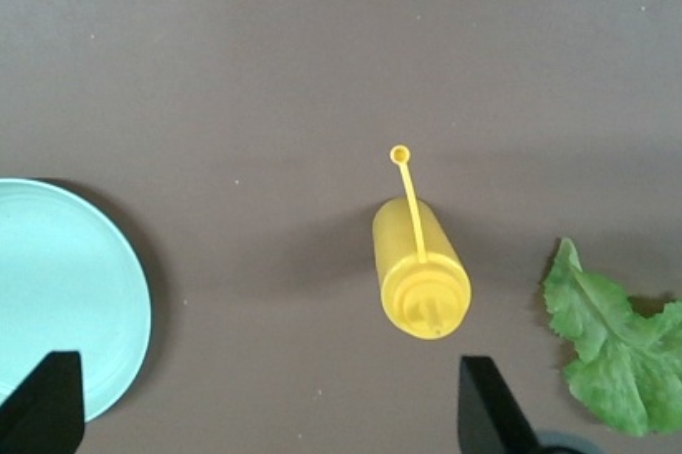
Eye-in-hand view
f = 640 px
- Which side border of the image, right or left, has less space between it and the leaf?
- right
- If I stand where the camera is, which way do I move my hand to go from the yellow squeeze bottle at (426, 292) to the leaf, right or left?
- right
